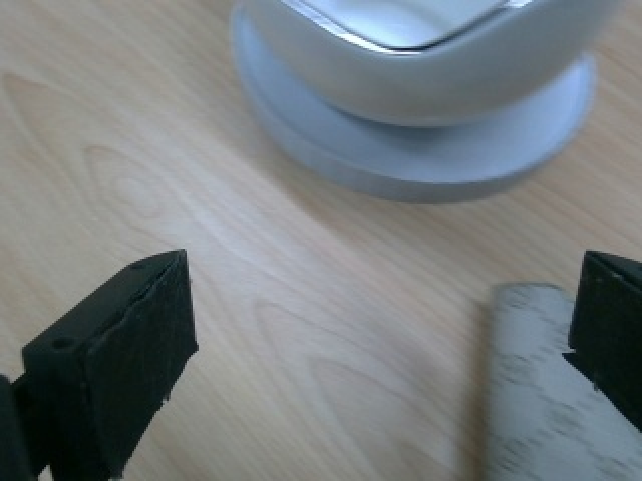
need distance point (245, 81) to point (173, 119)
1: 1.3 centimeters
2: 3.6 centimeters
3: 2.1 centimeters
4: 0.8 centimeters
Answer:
2
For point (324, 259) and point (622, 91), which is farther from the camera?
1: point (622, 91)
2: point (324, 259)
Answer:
1
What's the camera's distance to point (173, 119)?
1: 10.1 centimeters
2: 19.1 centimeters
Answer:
2
